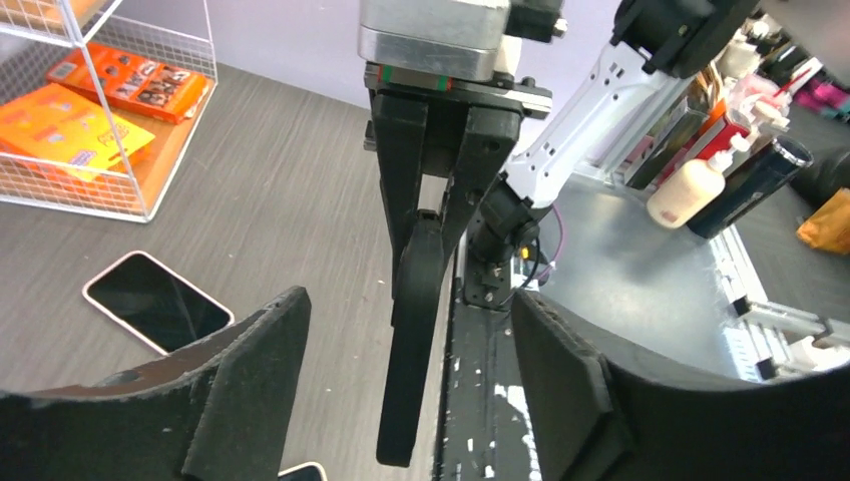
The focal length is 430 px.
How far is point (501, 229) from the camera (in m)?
0.561
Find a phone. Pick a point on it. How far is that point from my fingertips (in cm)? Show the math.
Where the fingertips would meet: at (415, 295), depth: about 14.9 cm
Phone: at (148, 300), depth: about 47.8 cm
Ahead = object depth - fingertip depth = 47.8 - 14.9 = 32.9 cm
Right of the fingertips: about -30.4 cm
Down from the fingertips: about 4.7 cm
Total distance = sqrt(ahead^2 + right^2 + down^2) = sqrt(32.9^2 + (-30.4)^2 + 4.7^2) = 45.0 cm
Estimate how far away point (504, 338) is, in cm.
58.1
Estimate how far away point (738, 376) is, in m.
0.659
